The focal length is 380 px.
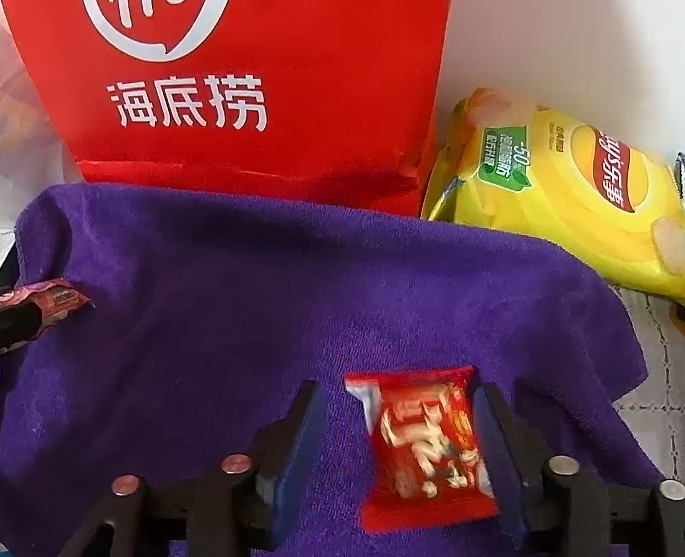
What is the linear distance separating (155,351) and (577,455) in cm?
19.3

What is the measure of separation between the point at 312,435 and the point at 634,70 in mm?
286

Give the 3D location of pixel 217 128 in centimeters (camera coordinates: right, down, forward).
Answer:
(-5.7, -6.6, 15.6)

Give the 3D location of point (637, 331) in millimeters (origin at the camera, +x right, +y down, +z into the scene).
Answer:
(166, 29, 169)

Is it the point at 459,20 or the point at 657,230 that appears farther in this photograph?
the point at 459,20

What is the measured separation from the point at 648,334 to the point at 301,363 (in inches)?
7.56

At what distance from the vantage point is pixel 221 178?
0.182m

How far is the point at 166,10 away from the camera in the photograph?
0.358 feet

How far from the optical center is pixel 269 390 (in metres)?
0.165

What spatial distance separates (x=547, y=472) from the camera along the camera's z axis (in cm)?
6.2

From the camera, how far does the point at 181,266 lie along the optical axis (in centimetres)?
20.1

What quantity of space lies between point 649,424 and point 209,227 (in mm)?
254

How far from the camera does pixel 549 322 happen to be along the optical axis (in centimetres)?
13.8

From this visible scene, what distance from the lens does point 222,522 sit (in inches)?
2.30

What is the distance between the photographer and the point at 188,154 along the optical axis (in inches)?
6.89

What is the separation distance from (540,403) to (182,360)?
16.1cm

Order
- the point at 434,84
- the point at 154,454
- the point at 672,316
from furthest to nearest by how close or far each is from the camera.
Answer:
the point at 672,316 → the point at 154,454 → the point at 434,84

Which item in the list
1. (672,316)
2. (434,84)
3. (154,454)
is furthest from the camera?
(672,316)

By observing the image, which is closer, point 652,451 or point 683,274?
point 652,451

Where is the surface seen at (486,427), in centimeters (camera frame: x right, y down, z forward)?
(3.6, 3.8, 8.8)

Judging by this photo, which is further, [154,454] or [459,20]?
[459,20]

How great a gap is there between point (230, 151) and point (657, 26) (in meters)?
0.272

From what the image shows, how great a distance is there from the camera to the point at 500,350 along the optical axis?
14.8 centimetres
